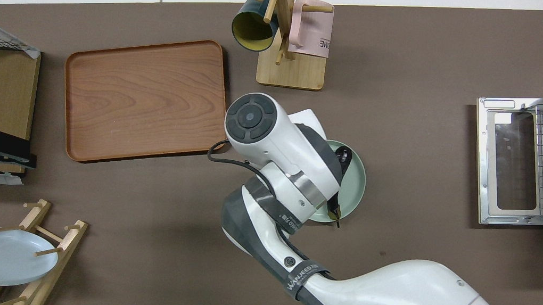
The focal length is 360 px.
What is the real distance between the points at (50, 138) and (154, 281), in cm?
41.9
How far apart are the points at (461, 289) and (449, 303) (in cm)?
2.7
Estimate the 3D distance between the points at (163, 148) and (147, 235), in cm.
20.4
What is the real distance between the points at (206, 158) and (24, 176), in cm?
42.6
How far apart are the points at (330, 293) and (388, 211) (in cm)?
46.1
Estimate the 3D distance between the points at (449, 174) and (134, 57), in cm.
80.4
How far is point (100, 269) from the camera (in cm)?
82.3
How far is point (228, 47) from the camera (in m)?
0.880
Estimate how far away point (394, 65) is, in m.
0.878
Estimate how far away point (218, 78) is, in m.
0.860
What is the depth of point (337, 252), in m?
0.839
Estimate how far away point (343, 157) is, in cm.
79.8
